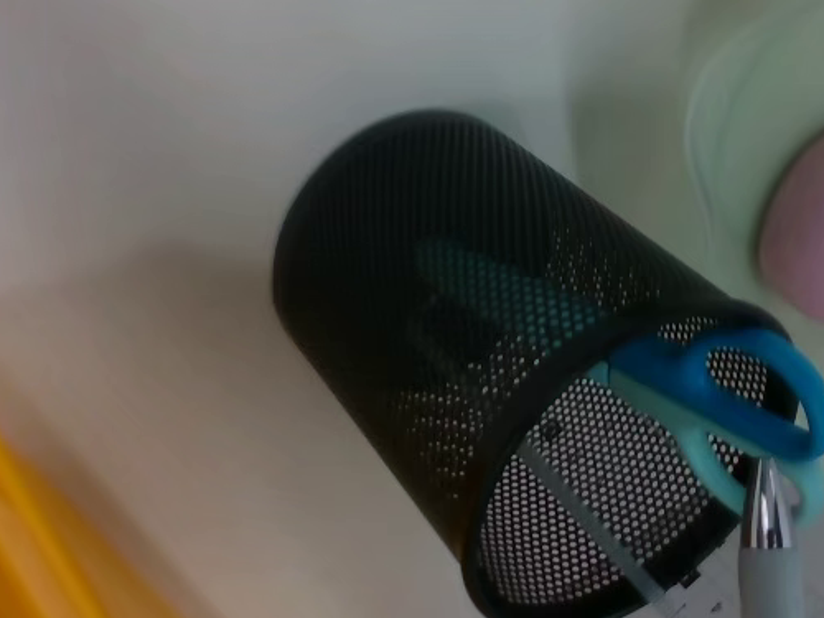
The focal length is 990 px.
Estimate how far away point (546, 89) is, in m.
0.268
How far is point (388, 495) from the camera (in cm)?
31.8
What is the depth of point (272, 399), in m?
0.273
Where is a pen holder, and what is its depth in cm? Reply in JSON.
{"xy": [444, 379], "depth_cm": 19.7}
